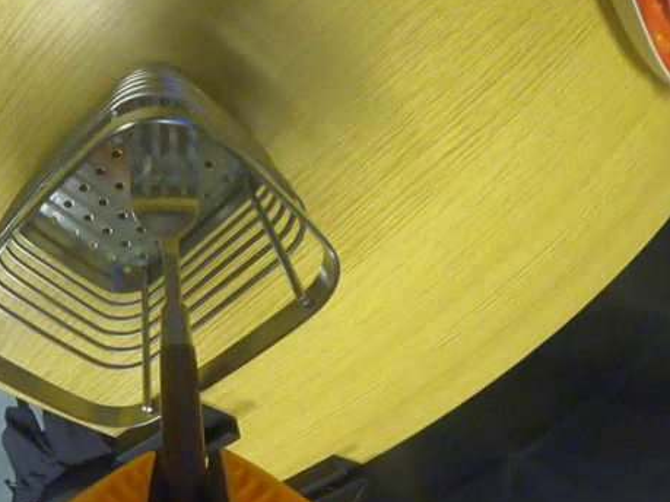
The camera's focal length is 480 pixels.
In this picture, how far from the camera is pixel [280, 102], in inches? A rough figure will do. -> around 8 in
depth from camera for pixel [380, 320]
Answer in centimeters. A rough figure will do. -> around 32 cm
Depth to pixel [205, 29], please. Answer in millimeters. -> around 177 mm
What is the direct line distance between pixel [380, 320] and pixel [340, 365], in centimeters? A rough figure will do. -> around 5 cm
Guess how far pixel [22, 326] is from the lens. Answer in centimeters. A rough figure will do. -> around 23 cm
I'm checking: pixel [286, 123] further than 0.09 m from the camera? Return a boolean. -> true
